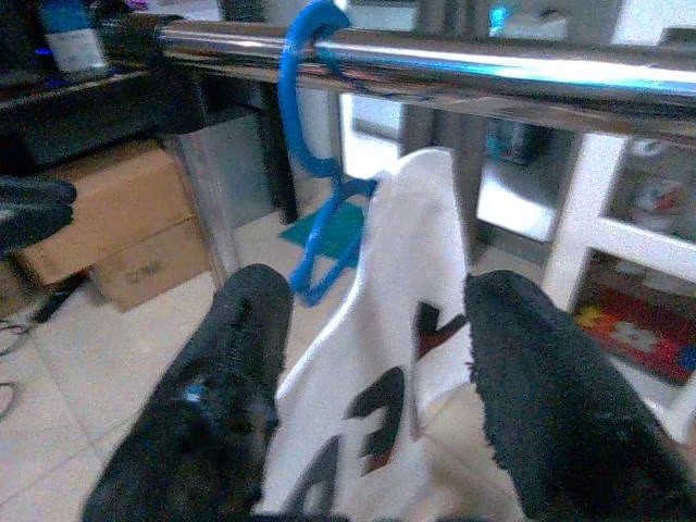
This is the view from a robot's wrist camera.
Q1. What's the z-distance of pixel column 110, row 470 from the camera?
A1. 5.6 centimeters

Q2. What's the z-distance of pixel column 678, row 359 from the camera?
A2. 93.5 centimeters

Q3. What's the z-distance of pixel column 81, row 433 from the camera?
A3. 102.7 centimeters

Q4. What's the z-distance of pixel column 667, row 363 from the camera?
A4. 94.5 centimeters

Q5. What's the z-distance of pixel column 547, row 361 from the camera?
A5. 7.1 centimeters

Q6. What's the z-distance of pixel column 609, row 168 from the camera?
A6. 74.9 centimeters

